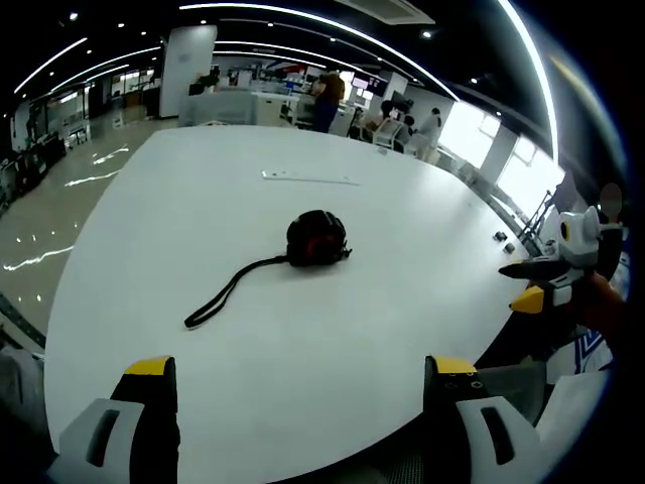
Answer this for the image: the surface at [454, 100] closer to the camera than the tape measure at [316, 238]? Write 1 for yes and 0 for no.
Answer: 0
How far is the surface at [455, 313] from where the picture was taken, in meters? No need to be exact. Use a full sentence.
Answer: The camera sees the surface at [455, 313] at a depth of 0.35 meters.
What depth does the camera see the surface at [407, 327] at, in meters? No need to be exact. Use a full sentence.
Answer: Relative to the camera, the surface at [407, 327] sits at a depth of 0.30 meters.
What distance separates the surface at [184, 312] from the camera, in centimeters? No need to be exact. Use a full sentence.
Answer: The surface at [184, 312] has a depth from the camera of 24 centimeters.
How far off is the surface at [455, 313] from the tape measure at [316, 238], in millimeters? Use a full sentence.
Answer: The real-world distance between the tape measure at [316, 238] and the surface at [455, 313] is approximately 326 millimeters.
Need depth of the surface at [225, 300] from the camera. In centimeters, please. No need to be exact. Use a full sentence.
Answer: The distance from the camera to the surface at [225, 300] is 27 centimeters.
